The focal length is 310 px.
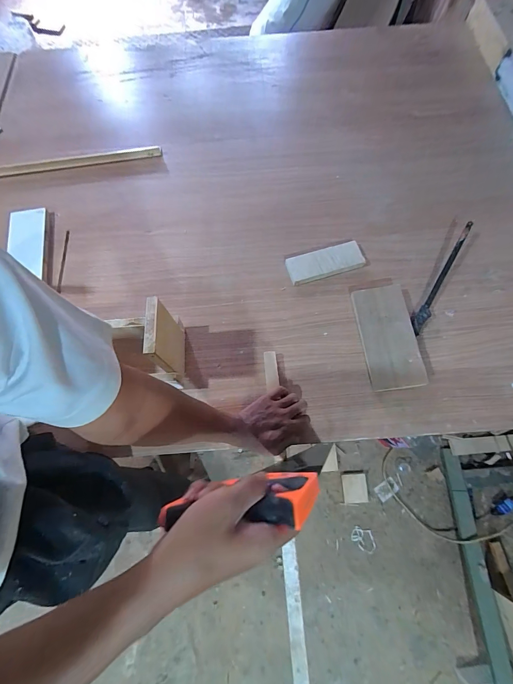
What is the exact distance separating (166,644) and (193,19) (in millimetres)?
3324

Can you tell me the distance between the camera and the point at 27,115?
86.9 centimetres

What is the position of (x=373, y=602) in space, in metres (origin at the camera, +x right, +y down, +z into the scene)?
(0.409, 0.906, 1.063)

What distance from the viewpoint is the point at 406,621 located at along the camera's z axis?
1.034 metres

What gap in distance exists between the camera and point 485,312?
2.052 feet

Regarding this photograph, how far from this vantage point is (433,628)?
1.024m

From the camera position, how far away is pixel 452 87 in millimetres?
812

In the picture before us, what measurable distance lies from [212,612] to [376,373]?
1.089 metres

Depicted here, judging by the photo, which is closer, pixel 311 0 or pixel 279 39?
pixel 279 39

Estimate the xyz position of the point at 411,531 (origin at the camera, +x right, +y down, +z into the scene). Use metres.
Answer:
(0.570, 0.696, 1.123)

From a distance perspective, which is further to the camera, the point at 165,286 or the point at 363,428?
the point at 165,286

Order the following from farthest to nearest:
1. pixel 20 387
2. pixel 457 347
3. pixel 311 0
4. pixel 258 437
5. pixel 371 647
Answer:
1. pixel 311 0
2. pixel 371 647
3. pixel 457 347
4. pixel 258 437
5. pixel 20 387

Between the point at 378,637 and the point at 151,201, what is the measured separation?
1517mm

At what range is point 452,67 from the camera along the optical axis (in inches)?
32.78

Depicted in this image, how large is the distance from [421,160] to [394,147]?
75mm

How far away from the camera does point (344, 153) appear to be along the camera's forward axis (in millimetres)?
769

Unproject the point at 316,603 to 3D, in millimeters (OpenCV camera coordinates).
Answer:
(209, 920, 1072)

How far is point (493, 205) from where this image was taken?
0.699 m

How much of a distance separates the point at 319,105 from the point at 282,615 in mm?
1614

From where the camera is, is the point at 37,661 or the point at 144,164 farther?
the point at 144,164

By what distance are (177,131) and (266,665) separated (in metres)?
1.678

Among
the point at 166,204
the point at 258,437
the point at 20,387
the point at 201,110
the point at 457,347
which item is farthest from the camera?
the point at 201,110

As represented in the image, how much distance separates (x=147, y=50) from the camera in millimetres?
901
